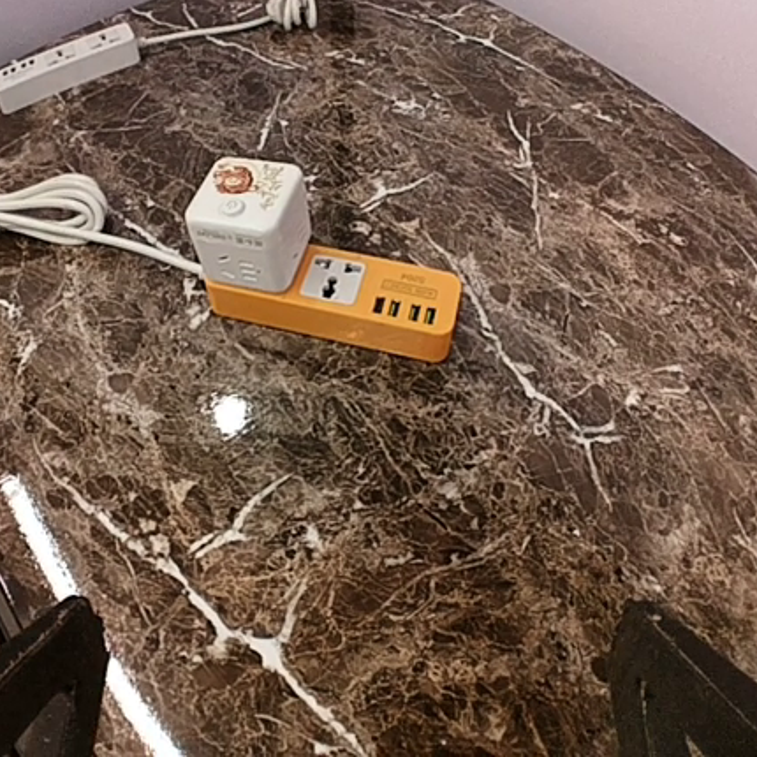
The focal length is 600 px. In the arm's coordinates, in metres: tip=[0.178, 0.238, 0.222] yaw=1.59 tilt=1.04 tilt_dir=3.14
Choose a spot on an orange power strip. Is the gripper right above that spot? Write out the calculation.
Orange power strip: pixel (349, 298)
Spot straight below the gripper: (346, 675)
Offset right in the picture ≈ -0.001 m
Offset up in the picture ≈ 0.211 m
Picture right, in the arm's axes = (cos(yaw), sin(yaw)) = (cos(1.59), sin(1.59)) = (-0.019, 1.000)
Picture up, in the arm's axes = (-sin(yaw), cos(yaw)) = (-1.000, -0.019)
Move = offset right * picture right + offset up * picture up = -0.001 * (-0.019, 1.000) + 0.211 * (-1.000, -0.019) = (-0.211, -0.005) m
New position = tip + move = (0.178, 0.238) + (-0.211, -0.005) = (-0.033, 0.233) m
Distance to move = sqrt((-0.211)^2 + (-0.005)^2) = 0.211 m
Lined up (within 0.02 m)? 0.211 >= 0.02, so no
